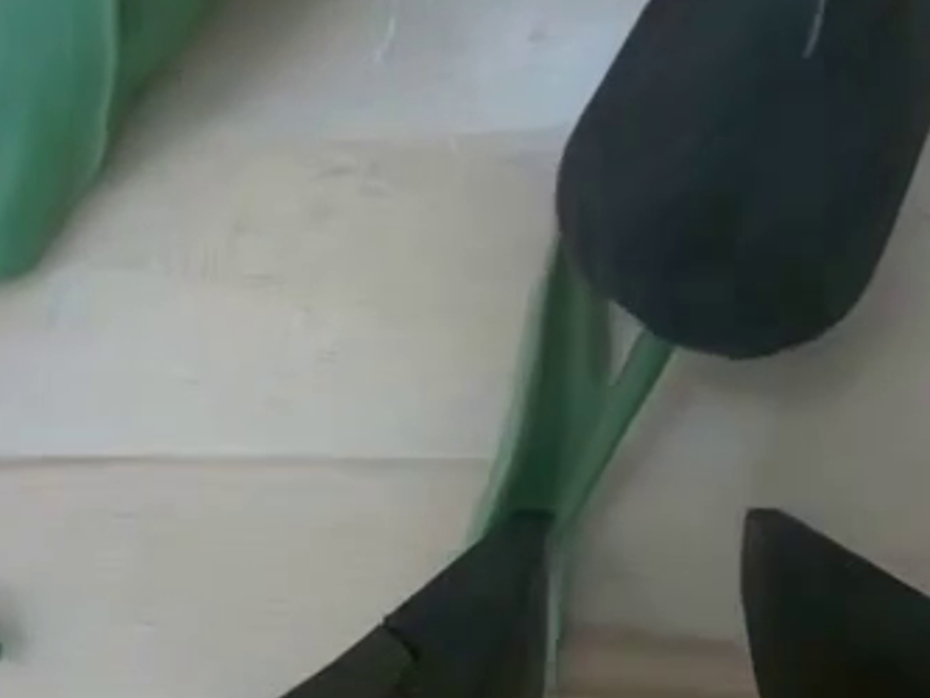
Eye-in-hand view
- State the distance between the gripper fingertips and the dark tulip.
- 5.2 cm
